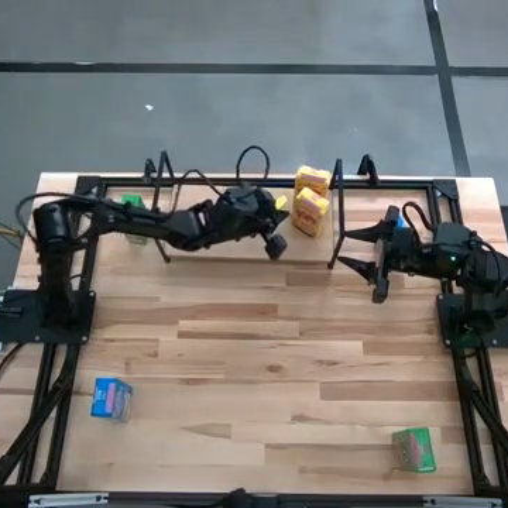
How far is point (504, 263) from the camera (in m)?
0.78
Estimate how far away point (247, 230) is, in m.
0.94
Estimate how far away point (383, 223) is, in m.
0.84
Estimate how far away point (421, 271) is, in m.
0.81
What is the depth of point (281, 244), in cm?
92.8
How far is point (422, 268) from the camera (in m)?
0.81
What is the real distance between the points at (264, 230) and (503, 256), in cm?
45.5
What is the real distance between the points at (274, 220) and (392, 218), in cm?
25.2
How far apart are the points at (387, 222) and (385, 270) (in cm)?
9.1
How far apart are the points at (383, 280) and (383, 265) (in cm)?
4.5
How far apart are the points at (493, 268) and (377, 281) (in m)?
0.20
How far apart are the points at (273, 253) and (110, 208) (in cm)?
35.0
